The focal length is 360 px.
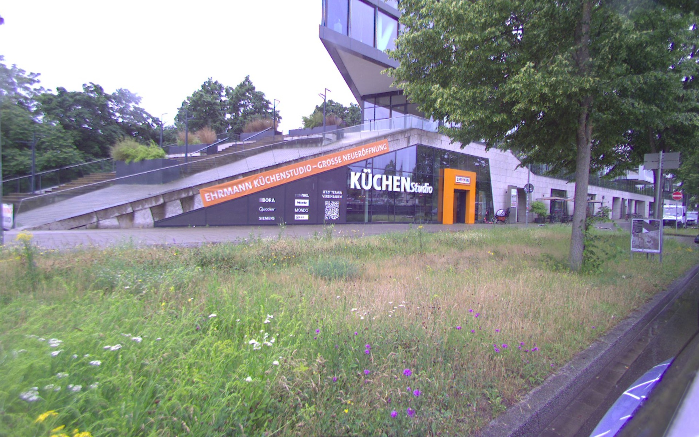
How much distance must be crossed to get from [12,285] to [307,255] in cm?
477

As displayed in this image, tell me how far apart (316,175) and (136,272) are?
607 inches

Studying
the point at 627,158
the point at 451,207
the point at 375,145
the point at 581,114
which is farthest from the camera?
the point at 451,207

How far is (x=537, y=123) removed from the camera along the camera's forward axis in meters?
9.29

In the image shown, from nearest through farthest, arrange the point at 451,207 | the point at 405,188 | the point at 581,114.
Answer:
the point at 581,114 < the point at 405,188 < the point at 451,207

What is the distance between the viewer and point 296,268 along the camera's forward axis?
21.0ft

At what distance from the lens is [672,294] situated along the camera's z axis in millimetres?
6476

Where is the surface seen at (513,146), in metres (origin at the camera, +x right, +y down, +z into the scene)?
(4.51, -1.74, 9.70)

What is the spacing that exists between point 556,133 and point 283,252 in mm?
6482

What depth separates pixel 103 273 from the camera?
4.37 metres

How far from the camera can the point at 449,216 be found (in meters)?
26.8

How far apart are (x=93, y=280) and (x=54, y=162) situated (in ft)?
118

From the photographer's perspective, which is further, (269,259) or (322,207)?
(322,207)

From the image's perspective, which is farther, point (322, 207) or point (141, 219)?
point (322, 207)

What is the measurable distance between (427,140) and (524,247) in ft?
50.4

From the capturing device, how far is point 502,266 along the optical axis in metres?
7.27

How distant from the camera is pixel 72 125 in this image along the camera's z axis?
33728mm

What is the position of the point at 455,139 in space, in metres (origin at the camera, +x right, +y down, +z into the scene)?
(3.14, -2.05, 10.24)

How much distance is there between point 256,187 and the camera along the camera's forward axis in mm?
17712

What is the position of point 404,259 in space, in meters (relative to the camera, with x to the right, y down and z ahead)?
(1.32, 0.97, 7.97)

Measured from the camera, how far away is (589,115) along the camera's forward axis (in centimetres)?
727

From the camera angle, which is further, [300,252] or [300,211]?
[300,211]

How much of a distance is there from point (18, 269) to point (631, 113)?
11.8m
